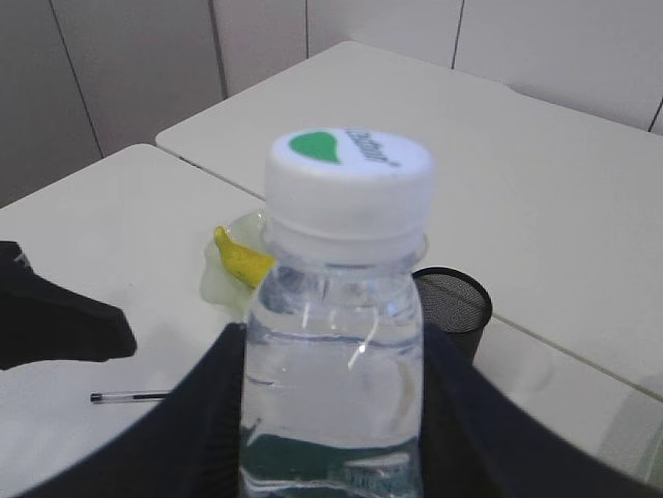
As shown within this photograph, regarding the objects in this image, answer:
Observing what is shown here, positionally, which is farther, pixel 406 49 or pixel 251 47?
pixel 251 47

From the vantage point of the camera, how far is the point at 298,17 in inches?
50.96

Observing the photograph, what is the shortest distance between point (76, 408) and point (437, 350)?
19.89 inches

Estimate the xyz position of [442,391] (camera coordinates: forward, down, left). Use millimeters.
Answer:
(86, 27, -19)

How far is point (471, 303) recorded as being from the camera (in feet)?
1.635

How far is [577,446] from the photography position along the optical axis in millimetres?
475

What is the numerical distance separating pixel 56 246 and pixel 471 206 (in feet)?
1.918

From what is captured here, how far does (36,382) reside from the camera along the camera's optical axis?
0.522 m

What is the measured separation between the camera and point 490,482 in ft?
0.203

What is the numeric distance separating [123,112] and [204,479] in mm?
1547

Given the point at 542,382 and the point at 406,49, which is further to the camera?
the point at 406,49

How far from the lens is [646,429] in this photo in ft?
1.599

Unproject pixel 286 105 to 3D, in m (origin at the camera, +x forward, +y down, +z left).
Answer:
(1.009, -0.245, 0.093)

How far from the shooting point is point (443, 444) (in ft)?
0.279

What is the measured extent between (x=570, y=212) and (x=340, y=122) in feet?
1.407

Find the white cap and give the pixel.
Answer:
(347, 182)

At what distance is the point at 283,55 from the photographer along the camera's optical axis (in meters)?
1.404

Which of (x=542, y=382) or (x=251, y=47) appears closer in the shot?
(x=542, y=382)
